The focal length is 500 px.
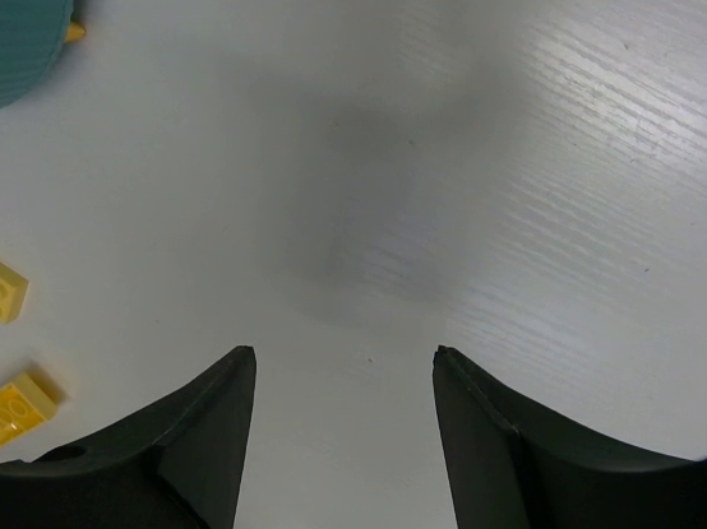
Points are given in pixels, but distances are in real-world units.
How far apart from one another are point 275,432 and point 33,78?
207mm

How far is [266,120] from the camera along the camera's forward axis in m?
0.211

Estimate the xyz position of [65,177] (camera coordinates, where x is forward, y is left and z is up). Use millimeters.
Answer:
(246, 141, 42)

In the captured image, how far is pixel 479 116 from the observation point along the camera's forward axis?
191mm

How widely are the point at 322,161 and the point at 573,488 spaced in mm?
174

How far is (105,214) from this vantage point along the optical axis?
0.249 m

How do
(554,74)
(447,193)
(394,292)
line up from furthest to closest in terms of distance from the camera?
(394,292) → (447,193) → (554,74)

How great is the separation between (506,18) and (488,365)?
0.145 meters

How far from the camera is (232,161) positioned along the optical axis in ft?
0.727

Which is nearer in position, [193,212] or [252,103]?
[252,103]

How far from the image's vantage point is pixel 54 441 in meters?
0.338

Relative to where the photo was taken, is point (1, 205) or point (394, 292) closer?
point (394, 292)

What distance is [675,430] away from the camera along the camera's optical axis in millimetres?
225

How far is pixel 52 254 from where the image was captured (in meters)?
0.268

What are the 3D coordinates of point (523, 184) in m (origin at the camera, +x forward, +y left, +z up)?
(0.197, -0.066, 0.031)

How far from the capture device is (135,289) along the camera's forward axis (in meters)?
0.264

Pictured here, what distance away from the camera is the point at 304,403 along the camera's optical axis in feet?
0.887

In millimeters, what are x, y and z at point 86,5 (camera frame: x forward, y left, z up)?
(208, 110, 106)

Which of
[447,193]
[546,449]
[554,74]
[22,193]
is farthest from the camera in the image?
[22,193]

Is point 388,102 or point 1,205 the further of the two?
point 1,205

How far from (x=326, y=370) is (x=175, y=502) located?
0.180 m

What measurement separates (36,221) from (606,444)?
0.281 metres

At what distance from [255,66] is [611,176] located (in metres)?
0.144
